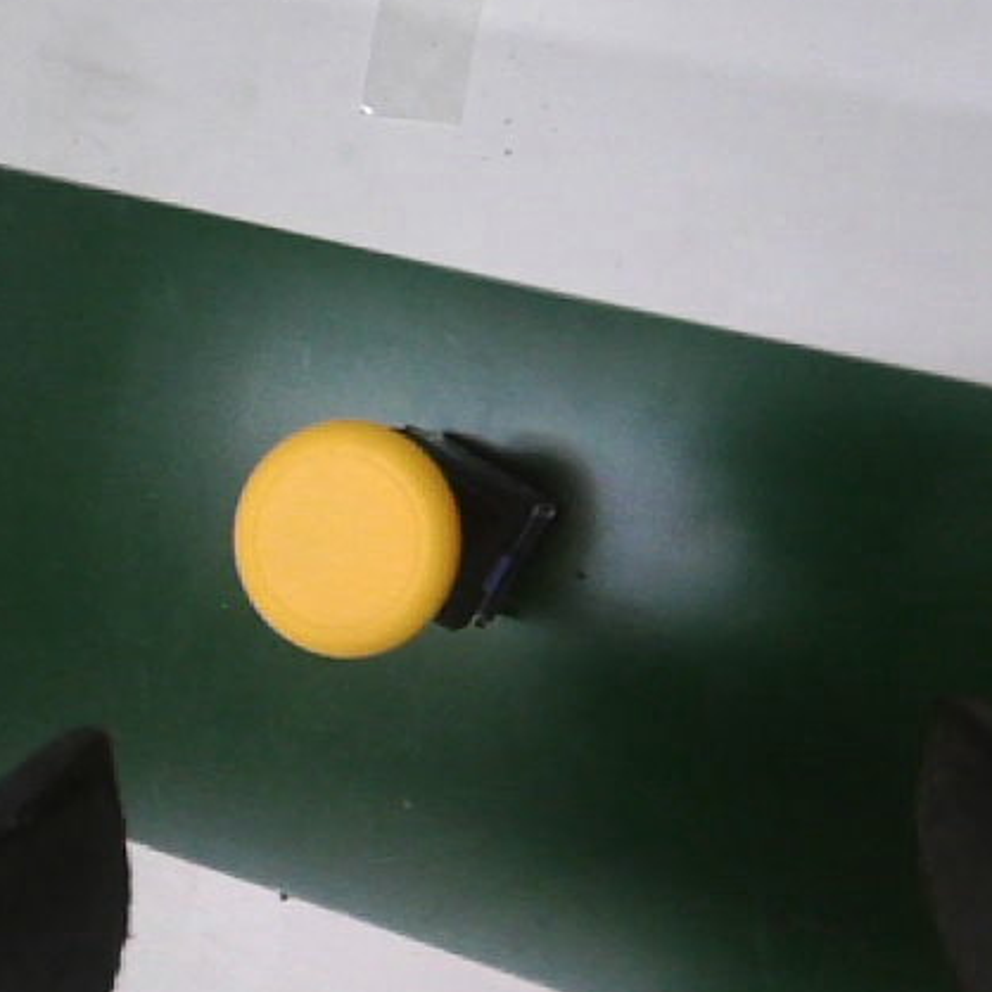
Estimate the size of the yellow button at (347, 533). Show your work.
True size ≈ 3.7 cm
Edge pixels: (347, 421), (347, 656)
Apparent size = 656 - 421 = 235 px
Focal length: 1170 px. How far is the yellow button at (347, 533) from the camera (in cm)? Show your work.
Depth = focal length * true size / apparent size = 1170 * 3.7 / 235 = 18.4 cm
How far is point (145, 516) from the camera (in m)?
0.281
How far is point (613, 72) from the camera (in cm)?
32.4
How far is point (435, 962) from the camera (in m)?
0.335
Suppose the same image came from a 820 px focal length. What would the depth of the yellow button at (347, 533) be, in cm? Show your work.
Depth = focal length * true size / apparent size = 820 * 3.7 / 235 = 12.9 cm
